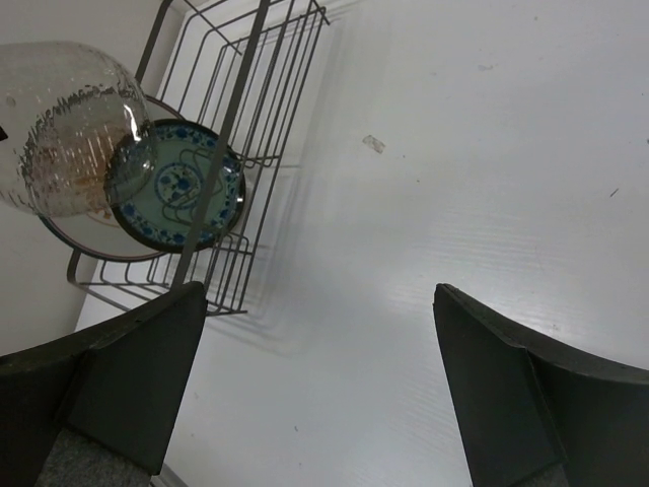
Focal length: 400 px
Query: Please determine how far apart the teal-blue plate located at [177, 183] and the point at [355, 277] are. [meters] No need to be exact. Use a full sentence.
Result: Measured in 3D, the distance from the teal-blue plate located at [177, 183] to the point at [355, 277] is 0.24 meters.
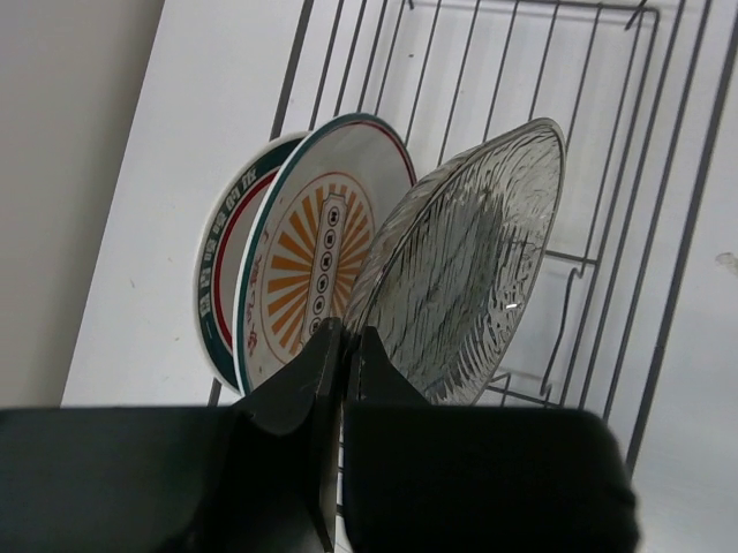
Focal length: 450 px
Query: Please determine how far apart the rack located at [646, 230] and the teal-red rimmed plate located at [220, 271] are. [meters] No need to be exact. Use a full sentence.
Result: Measured in 3D, the distance from the rack located at [646, 230] to the teal-red rimmed plate located at [220, 271] is 0.31 meters.
